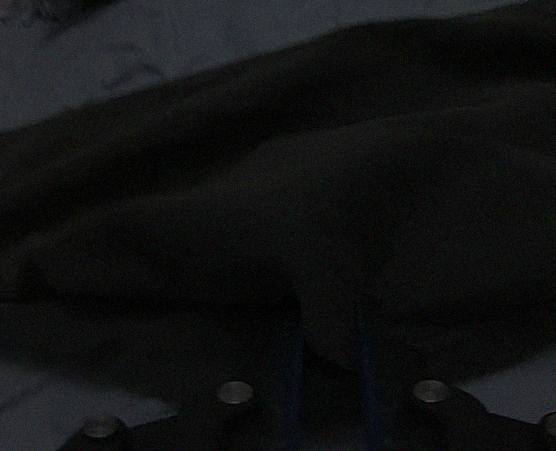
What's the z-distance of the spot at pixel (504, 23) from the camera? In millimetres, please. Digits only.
164
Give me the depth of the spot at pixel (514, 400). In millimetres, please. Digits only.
125
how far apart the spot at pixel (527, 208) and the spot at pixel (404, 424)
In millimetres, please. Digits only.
83
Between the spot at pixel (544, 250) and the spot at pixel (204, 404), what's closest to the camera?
spot at pixel (204, 404)
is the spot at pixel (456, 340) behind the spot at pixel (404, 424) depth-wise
Yes.
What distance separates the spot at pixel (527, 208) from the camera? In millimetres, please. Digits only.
118
